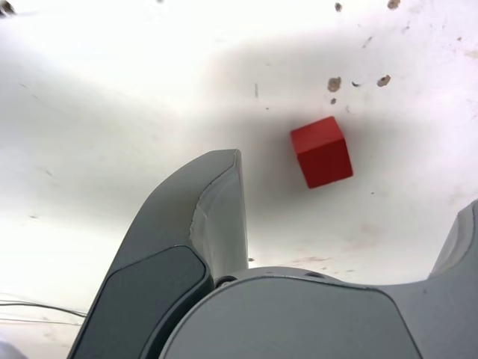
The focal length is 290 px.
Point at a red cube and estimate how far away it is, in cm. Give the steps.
Position in the image: (319, 141)
Endpoints: (312, 123), (332, 182)
Apparent span = √((332 - 312)² + (182 - 123)²) = 62 px
Physical span ≈ 5.4 cm
Distance from the camera = focal length × physical span / apparent span = 290 × 5.4 / 62 = 25.3 cm
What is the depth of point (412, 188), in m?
0.30
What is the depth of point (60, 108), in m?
0.26
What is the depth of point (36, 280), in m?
0.41
